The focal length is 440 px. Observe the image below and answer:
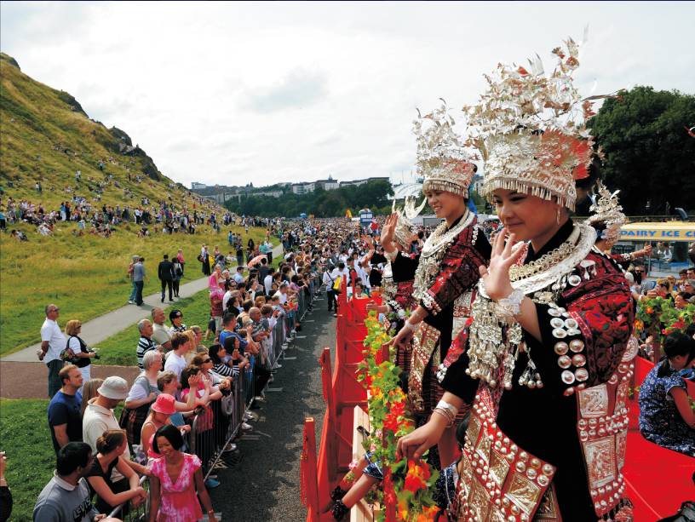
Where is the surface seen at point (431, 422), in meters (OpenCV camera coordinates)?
(0.43, 0.84, 2.28)

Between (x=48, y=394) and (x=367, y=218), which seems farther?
(x=367, y=218)

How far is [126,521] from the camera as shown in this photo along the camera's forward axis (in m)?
4.75

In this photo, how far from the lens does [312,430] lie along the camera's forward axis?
284cm

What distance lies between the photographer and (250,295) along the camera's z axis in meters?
12.0

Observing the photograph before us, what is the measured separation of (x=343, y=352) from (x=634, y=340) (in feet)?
16.6

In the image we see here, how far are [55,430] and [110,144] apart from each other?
85.1m

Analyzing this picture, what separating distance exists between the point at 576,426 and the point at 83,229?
36669 mm

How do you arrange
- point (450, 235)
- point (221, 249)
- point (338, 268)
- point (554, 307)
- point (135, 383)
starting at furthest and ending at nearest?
point (221, 249) → point (338, 268) → point (135, 383) → point (450, 235) → point (554, 307)

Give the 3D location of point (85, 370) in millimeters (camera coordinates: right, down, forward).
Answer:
(-4632, 1943, 7824)

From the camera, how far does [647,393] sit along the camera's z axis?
433cm

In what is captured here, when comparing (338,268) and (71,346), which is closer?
(71,346)

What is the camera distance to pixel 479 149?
2330mm

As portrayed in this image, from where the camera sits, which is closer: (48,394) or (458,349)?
(458,349)

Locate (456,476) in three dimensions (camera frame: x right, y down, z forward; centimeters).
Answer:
(63, 125, 257)

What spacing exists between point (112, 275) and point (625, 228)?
24.0 metres

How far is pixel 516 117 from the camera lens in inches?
84.1

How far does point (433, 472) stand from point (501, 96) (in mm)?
2123

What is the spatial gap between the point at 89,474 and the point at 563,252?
173 inches

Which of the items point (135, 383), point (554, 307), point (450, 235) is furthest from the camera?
point (135, 383)

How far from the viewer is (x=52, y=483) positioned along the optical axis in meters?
3.68

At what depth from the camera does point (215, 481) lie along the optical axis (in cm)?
581

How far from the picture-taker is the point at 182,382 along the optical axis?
592cm
